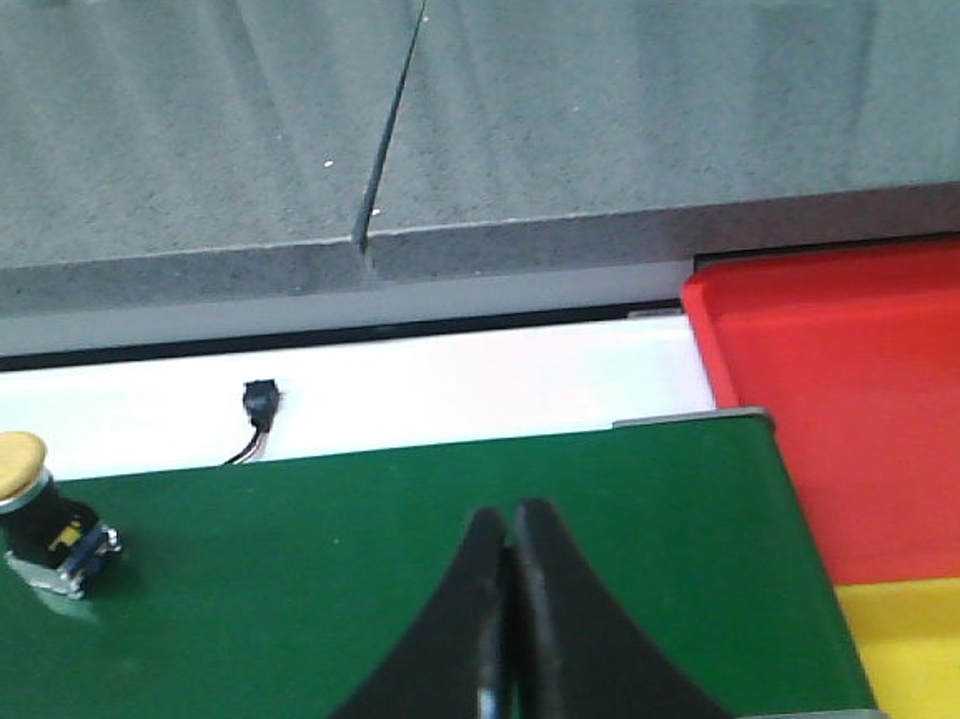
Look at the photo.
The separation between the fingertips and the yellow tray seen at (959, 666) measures 342 millimetres.
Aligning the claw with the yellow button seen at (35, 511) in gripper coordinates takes 197 millimetres to the left and 112 millimetres down.
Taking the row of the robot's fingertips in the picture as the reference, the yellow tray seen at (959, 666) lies below it.
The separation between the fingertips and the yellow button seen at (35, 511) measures 299 millimetres.
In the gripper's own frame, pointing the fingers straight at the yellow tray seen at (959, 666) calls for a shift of 199 millimetres to the right and 194 millimetres down.
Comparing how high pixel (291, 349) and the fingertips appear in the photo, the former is higher.
